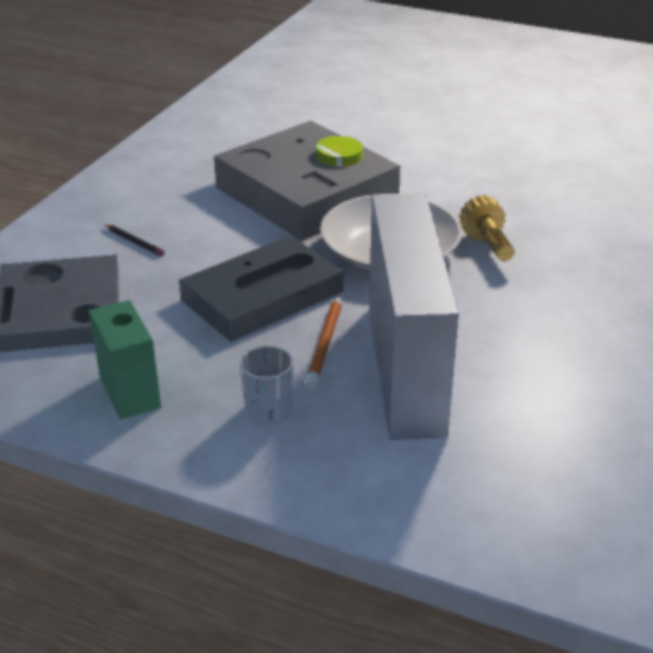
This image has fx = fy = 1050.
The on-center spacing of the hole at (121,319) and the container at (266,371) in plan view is 13 cm.
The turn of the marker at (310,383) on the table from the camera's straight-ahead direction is 11 deg.
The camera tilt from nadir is 54 deg.
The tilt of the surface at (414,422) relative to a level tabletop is 90 deg.
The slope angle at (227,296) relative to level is 1 deg.
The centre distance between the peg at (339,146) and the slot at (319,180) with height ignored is 6 cm.
